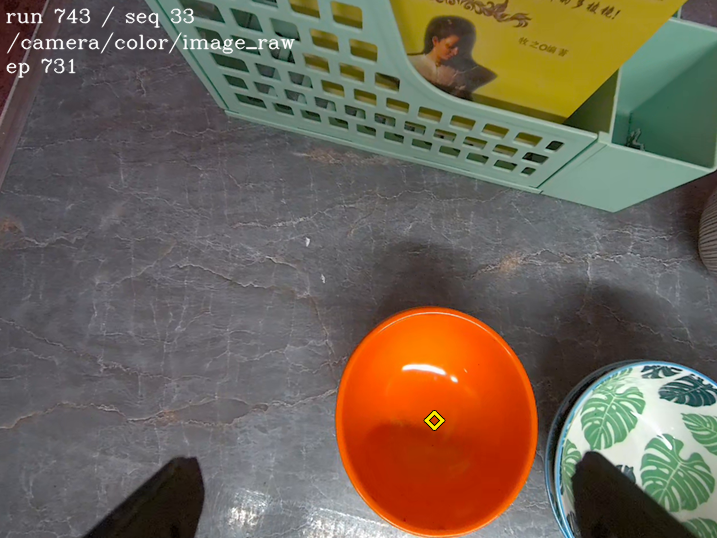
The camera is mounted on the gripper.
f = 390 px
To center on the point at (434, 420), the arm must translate right.
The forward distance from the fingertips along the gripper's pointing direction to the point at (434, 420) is 12 cm.
